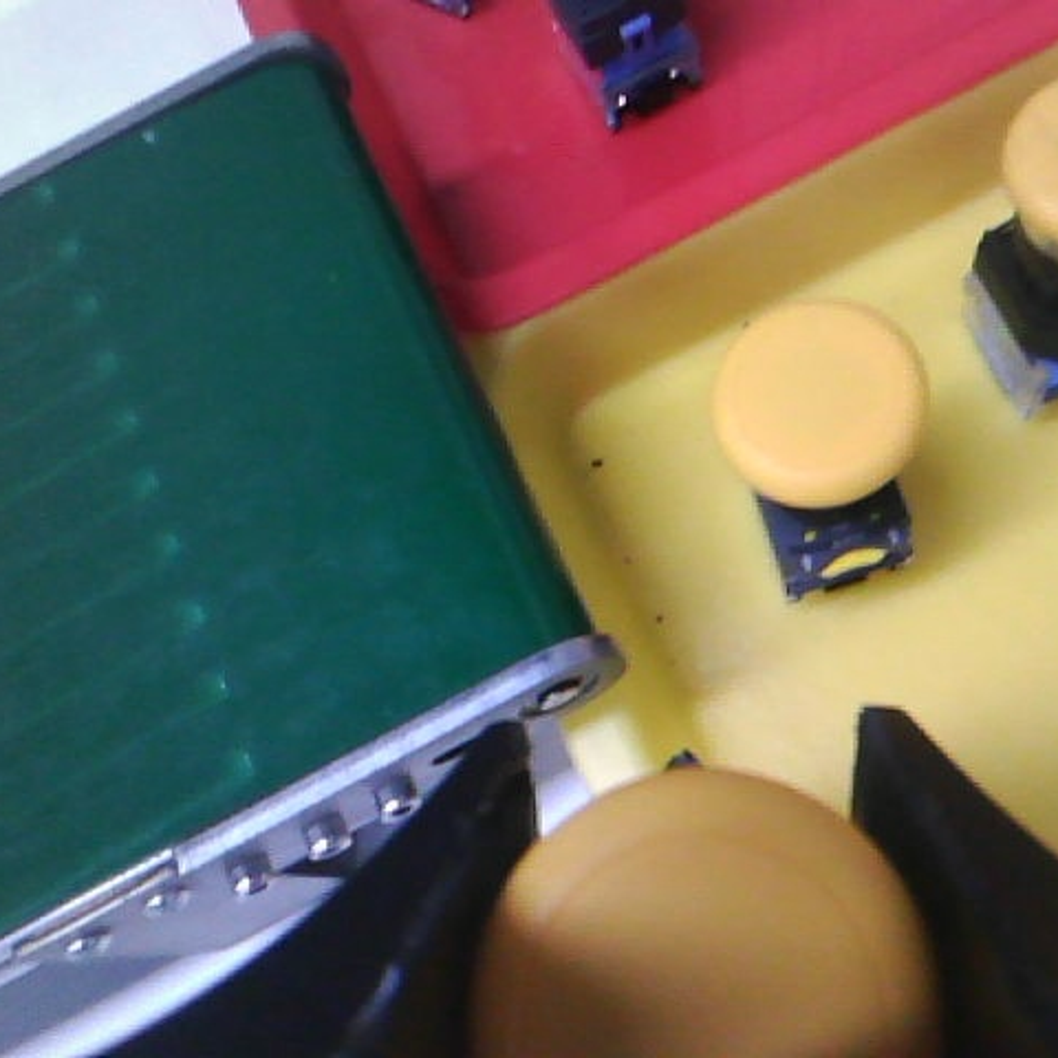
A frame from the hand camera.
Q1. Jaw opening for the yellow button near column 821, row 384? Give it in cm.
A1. That'd be about 3.6 centimeters.

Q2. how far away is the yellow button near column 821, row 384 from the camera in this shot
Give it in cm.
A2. Its depth is about 18.9 centimeters.

